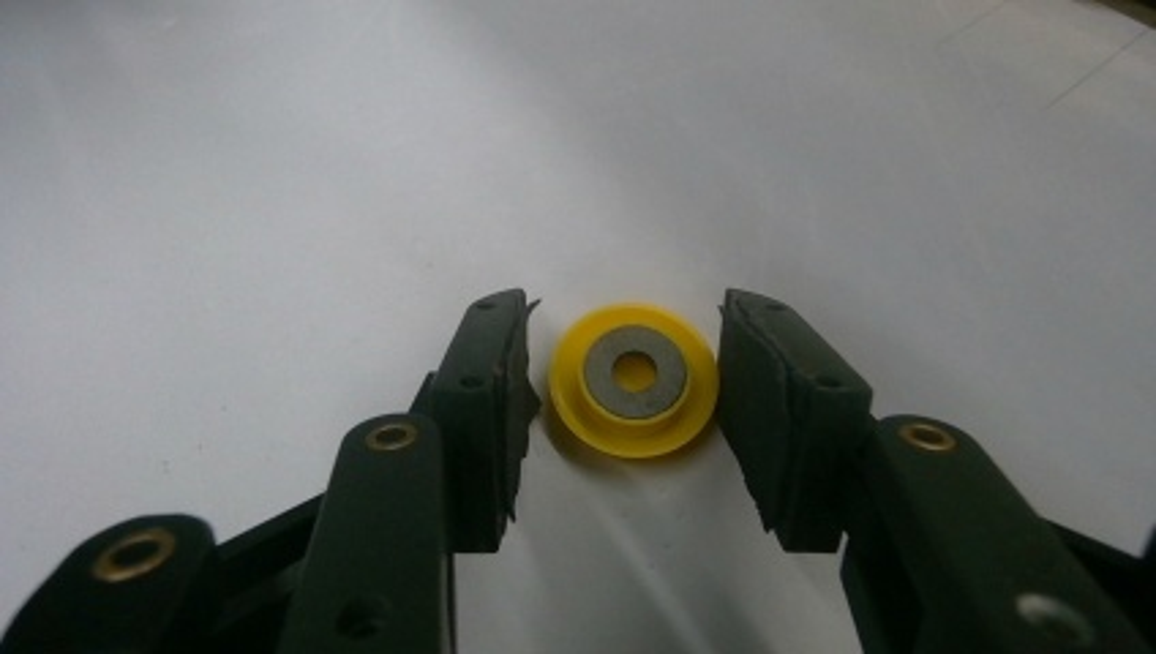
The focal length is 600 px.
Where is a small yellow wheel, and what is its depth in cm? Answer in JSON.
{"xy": [631, 366], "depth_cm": 10.5}
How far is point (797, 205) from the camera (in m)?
0.130
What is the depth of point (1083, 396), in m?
0.108
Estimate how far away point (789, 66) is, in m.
0.153
